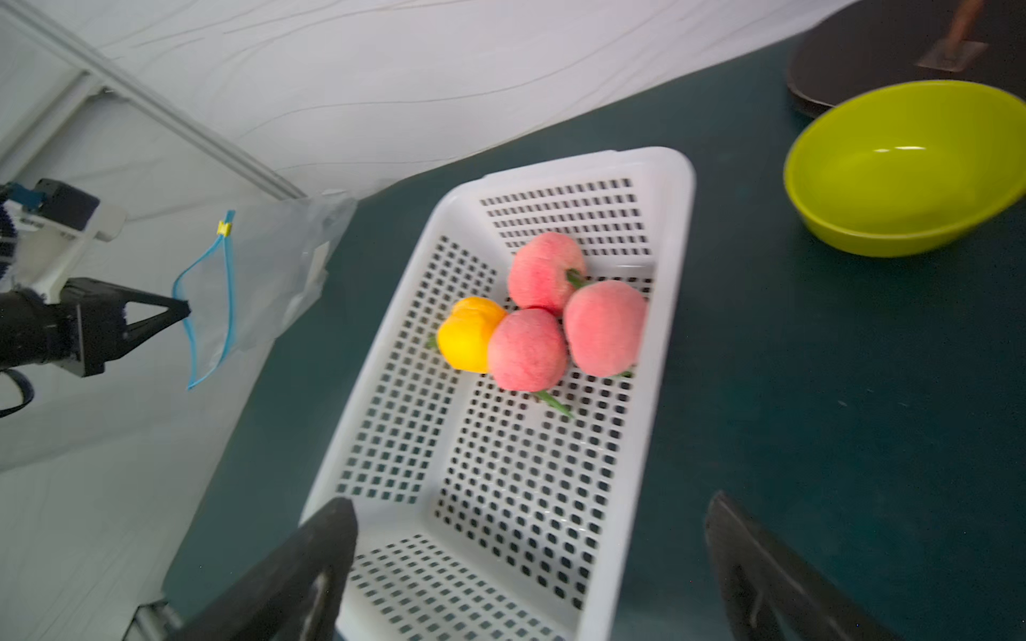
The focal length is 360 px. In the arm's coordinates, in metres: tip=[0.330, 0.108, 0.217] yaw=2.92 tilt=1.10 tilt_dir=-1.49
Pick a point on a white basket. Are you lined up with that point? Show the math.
White basket: pixel (493, 490)
Spot straight below the gripper: (676, 544)
Gap right in the picture ≈ -0.152 m
Gap up in the picture ≈ 0.039 m
Picture right, in the arm's axes = (cos(yaw), sin(yaw)) = (cos(2.92), sin(2.92)) = (-0.976, 0.220)
Picture up, in the arm's axes = (-sin(yaw), cos(yaw)) = (-0.220, -0.976)
Move = gap right * picture right + gap up * picture up = -0.152 * (-0.976, 0.220) + 0.039 * (-0.220, -0.976) = (0.140, -0.072) m
Target = tip + move = (0.330, 0.108) + (0.140, -0.072) = (0.470, 0.036) m
Distance to move = sqrt(0.140^2 + (-0.072)^2) = 0.157 m
Lined up (within 0.02 m)? 0.157 >= 0.02, so no
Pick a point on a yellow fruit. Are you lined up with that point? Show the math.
Yellow fruit: pixel (465, 332)
Spot straight below the gripper: (676, 544)
Gap right in the picture ≈ -0.142 m
Gap up in the picture ≈ 0.159 m
Picture right, in the arm's axes = (cos(yaw), sin(yaw)) = (cos(2.92), sin(2.92)) = (-0.976, 0.220)
Picture up, in the arm's axes = (-sin(yaw), cos(yaw)) = (-0.220, -0.976)
Move = gap right * picture right + gap up * picture up = -0.142 * (-0.976, 0.220) + 0.159 * (-0.220, -0.976) = (0.104, -0.186) m
Target = tip + move = (0.330, 0.108) + (0.104, -0.186) = (0.434, -0.078) m
Distance to move = sqrt(0.104^2 + (-0.186)^2) = 0.213 m
Lined up (within 0.02 m)? 0.213 >= 0.02, so no
